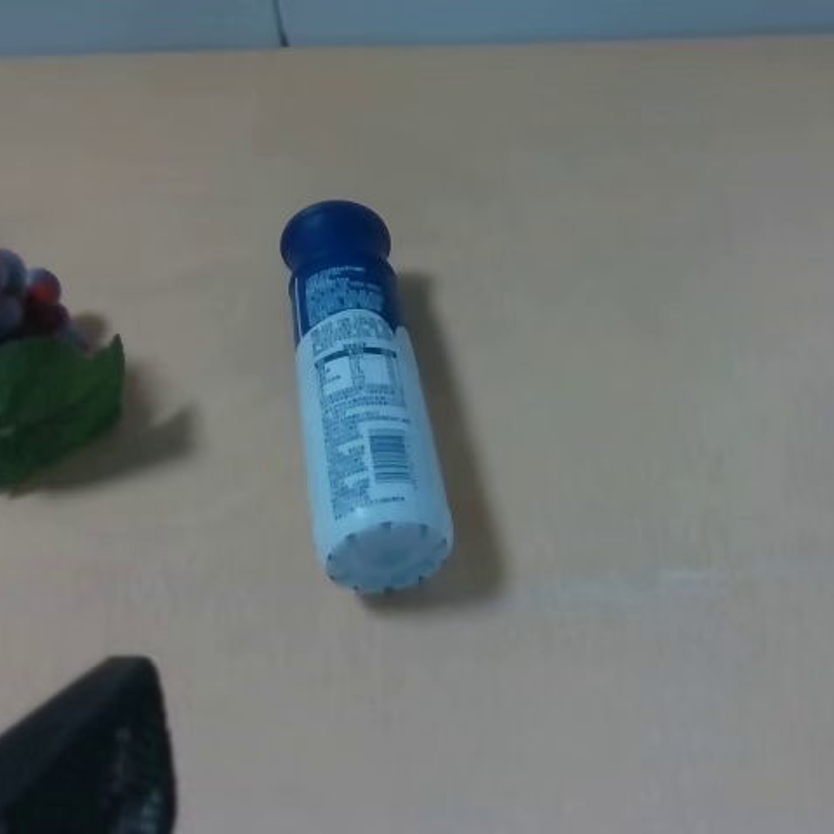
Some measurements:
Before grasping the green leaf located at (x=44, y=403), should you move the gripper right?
No.
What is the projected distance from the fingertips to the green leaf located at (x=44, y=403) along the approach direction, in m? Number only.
0.288
